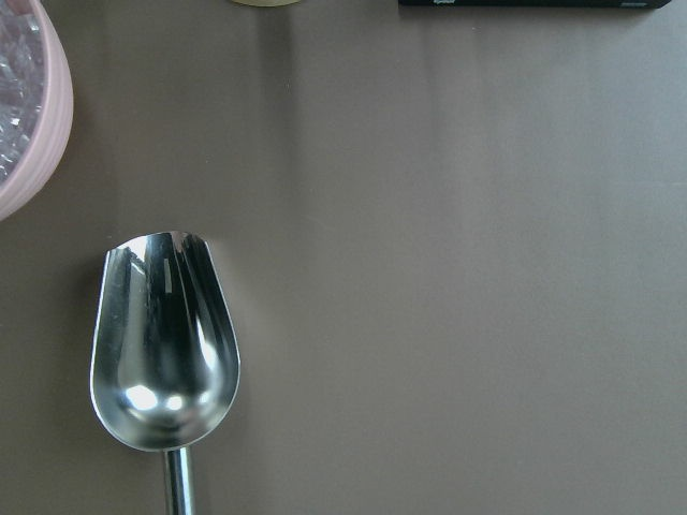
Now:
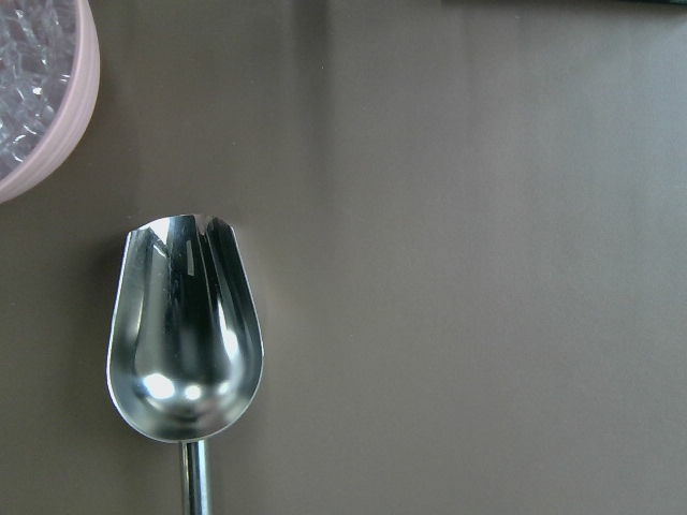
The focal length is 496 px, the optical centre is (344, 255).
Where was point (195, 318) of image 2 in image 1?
[175, 331]
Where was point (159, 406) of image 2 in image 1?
[141, 416]
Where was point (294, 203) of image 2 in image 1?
[267, 216]
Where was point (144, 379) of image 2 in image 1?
[126, 391]
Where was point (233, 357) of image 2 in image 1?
[212, 368]
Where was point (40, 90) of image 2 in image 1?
[18, 121]
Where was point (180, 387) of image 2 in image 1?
[163, 398]
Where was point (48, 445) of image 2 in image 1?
[40, 461]
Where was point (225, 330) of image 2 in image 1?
[204, 342]
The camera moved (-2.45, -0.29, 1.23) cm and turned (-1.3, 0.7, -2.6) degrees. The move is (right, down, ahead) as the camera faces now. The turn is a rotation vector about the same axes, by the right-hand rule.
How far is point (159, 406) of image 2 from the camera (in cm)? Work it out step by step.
In image 1: (141, 416)
Lens distortion: small
Corrected for the turn = (141, 416) rotated by (1.3, -0.7, 2.6) degrees = (128, 395)
Disparity in x = 128 − 159 = -31 px
Pixels from centre = 128 − 344 = -216 px
Depth = (focal length × move right − pixels from centre × move ahead) / disparity = (496 × (-2.45) − (-216) × 1.23) / (-31) = (-1215.2 − (-265.68)) / (-31) = -949.52 / (-31) = 30.6 cm
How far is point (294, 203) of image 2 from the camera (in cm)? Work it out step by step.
In image 1: (267, 216)
Lens distortion: small
Corrected for the turn = (267, 216) rotated by (1.3, -0.7, 2.6) degrees = (263, 201)
Disparity in x = 263 − 294 = -31 px
Pixels from centre = 263 − 344 = -81 px
Depth = (focal length × move right − pixels from centre × move ahead) / disparity = (496 × (-2.45) − (-81) × 1.23) / (-31) = (-1215.2 − (-99.63)) / (-31) = -1115.57 / (-31) = 36.0 cm
